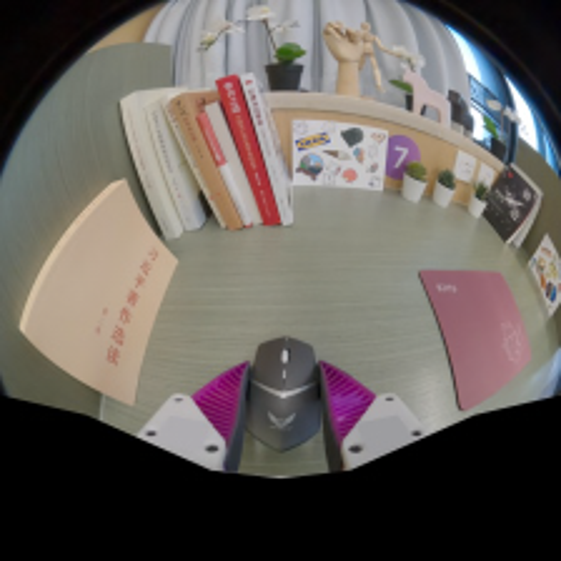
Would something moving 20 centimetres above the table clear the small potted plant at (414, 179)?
Yes
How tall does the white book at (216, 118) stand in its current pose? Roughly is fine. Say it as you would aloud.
Twenty centimetres
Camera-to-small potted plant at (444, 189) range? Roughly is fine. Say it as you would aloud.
Thirty-eight centimetres
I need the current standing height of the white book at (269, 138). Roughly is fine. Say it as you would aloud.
Twenty-one centimetres
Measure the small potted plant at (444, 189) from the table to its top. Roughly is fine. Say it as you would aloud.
Nine centimetres
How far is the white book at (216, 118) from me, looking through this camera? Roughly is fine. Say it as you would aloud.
Twenty-one centimetres
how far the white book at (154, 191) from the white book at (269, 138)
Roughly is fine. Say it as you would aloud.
Nineteen centimetres
